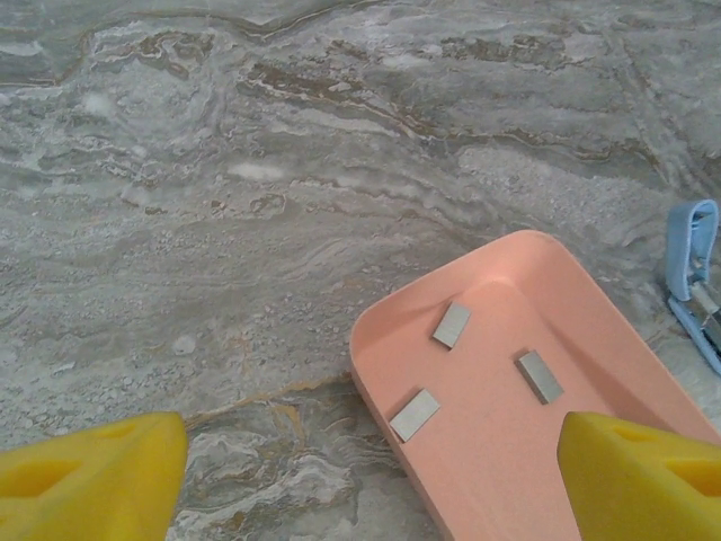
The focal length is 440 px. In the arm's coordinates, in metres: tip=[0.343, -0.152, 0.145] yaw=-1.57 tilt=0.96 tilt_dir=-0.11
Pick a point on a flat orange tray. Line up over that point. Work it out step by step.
Flat orange tray: pixel (507, 475)
Where the gripper would land: (329, 479)
Offset right in the image ≈ 0.088 m
Offset up in the image ≈ 0.003 m
Image right, in the arm's axes = (cos(yaw), sin(yaw)) = (cos(-1.57), sin(-1.57)) = (0.001, -1.000)
Image up, in the arm's axes = (-sin(yaw), cos(yaw)) = (1.000, 0.001)
Move = offset right × image right + offset up × image up = 0.088 × (0.001, -1.000) + 0.003 × (1.000, 0.001) = (0.003, -0.088) m
New position = tip + move = (0.343, -0.152) + (0.003, -0.088) = (0.346, -0.240) m
Distance to move = √(0.003² + (-0.088)²) = 0.088 m
Lined up already (within 0.02 m)? 0.088 ≥ 0.02, so no
